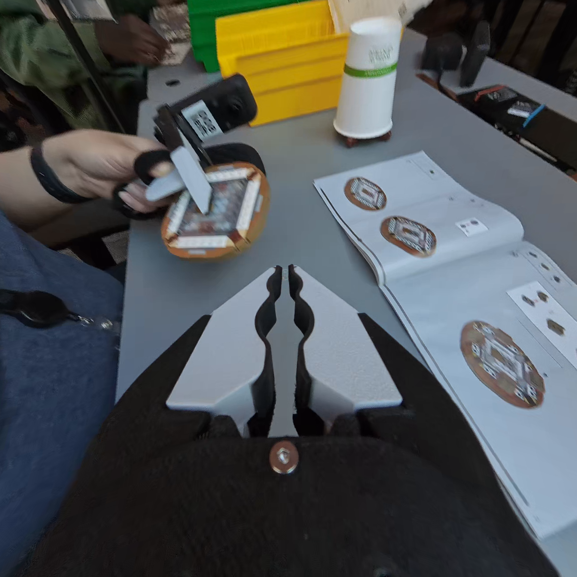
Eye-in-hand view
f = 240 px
Report the depth value at the round brown lego model at column 215, row 215. Roughly is fine.
Answer:
20cm.
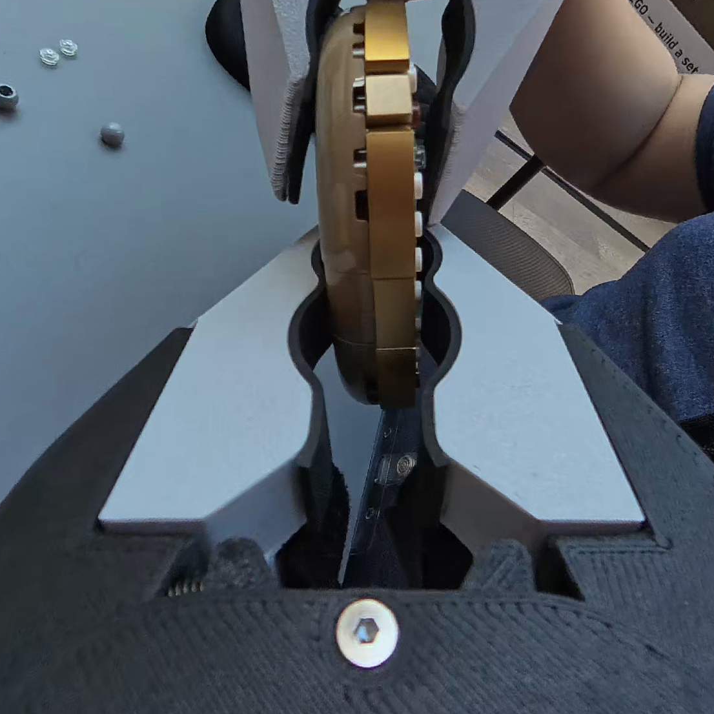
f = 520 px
Report the depth value at the round gold lego disc at column 383, row 221. Roughly is fine.
Answer:
9cm.
